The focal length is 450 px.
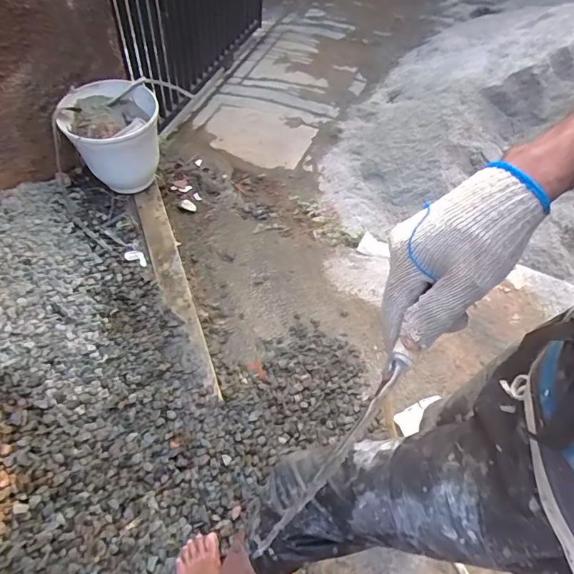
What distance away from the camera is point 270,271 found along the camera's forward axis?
178.0 centimetres

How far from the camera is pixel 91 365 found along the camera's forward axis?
1166 mm

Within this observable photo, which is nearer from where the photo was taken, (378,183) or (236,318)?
(236,318)

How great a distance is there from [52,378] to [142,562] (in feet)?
1.546

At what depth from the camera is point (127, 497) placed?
41.62 inches

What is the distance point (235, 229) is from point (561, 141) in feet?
5.603

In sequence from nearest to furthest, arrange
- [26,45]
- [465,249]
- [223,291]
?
[465,249]
[26,45]
[223,291]

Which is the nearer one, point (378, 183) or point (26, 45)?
point (26, 45)

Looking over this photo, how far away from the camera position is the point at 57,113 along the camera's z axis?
128.7 cm

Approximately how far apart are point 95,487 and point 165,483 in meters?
0.164

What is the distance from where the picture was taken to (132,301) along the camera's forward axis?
1.360 m

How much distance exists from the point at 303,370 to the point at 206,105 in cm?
162.6

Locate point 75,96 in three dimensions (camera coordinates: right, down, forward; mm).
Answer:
(-631, -569, 1333)

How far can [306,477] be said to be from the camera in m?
0.649

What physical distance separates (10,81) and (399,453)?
1.229 m

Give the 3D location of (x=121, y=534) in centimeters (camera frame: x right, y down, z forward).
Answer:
(-36.9, 55.2, 99.8)

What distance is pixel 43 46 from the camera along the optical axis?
1.146m

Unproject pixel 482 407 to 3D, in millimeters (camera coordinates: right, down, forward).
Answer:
(230, 142, 527)

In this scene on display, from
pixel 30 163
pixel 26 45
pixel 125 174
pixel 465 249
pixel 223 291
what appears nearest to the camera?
pixel 465 249

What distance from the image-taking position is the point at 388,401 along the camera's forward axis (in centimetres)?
132.1

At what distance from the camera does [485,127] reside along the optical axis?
2108mm

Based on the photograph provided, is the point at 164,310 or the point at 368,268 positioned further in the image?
the point at 368,268

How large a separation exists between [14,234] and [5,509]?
695 mm
